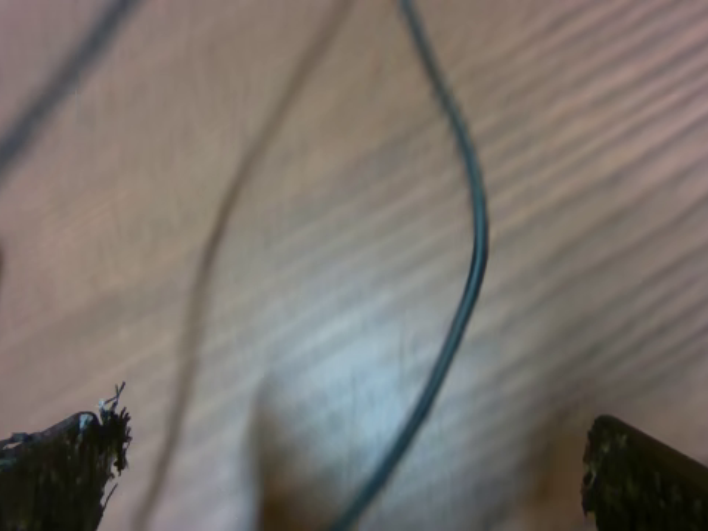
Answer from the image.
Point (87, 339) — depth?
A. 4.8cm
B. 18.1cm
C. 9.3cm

B

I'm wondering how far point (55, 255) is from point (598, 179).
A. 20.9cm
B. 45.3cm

A

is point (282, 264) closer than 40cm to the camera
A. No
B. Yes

B

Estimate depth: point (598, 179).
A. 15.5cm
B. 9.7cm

A

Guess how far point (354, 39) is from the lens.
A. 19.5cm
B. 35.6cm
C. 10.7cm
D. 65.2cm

A

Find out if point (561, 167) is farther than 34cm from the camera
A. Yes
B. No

B

